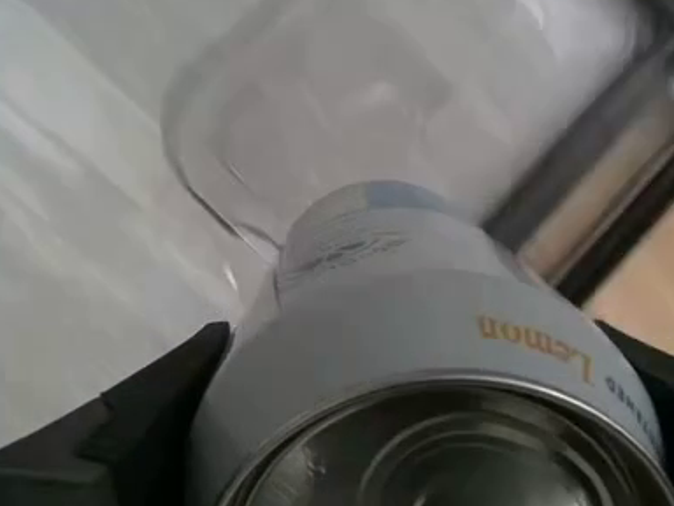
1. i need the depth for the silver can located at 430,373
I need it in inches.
The distance between the camera and the silver can located at 430,373 comes out to 2.4in.
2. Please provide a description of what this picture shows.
A pale can with orange lettering is held between black gripper fingers above a whitish surface, with a clear, transparent object behind it.
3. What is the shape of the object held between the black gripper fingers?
Cylindrical, with a round end
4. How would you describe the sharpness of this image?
The image is rather soft, with noticeable blur toward the upper right.
